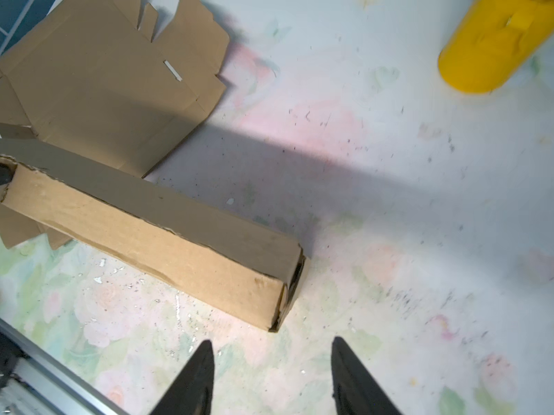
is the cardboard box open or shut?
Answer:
it's open, with its lid and flaps spread out.
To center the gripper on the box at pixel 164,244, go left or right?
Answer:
left
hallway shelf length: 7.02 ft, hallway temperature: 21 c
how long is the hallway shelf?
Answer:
7.02 ft
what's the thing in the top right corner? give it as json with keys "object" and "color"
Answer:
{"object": "cup-like cylinder", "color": "yellow"}
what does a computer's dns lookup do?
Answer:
it turns a domain name into an ip address so the computer can reach the right server.
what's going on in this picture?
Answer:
a dark two-fingered gripper is over a pale floral-patterned surface with an open cardboard box on the left and a yellow cup-like object at the top right.
